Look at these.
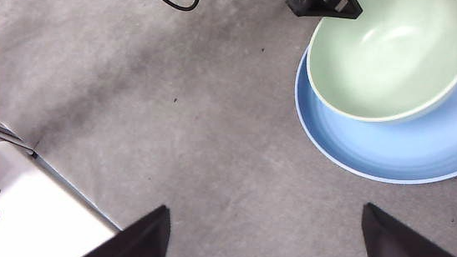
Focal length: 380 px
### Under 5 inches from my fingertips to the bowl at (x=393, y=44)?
Nope

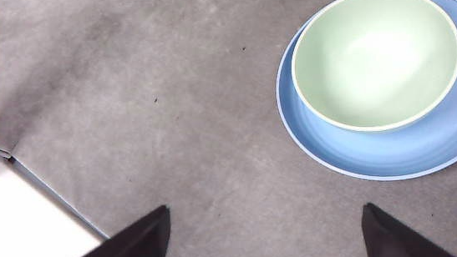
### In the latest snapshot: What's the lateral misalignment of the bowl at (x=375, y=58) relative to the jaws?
4 inches to the right

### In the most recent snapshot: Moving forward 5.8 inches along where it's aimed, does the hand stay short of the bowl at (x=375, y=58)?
Yep

